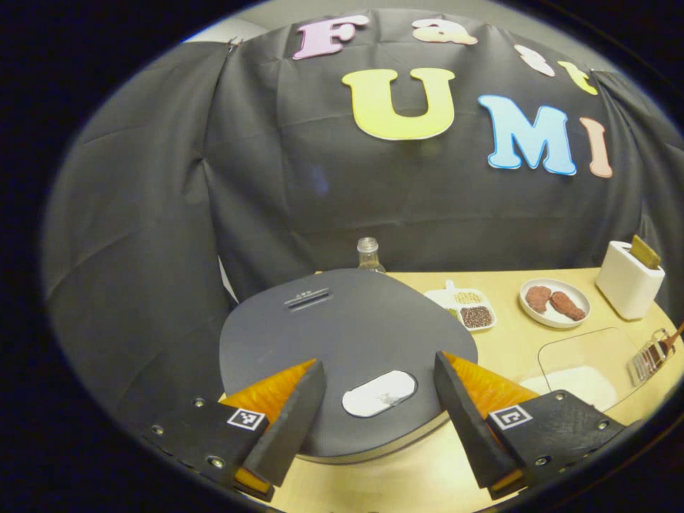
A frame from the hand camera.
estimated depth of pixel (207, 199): 730 mm
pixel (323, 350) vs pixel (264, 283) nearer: pixel (323, 350)
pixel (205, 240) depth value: 728 mm
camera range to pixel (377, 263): 493 mm
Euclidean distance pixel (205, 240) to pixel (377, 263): 637 mm
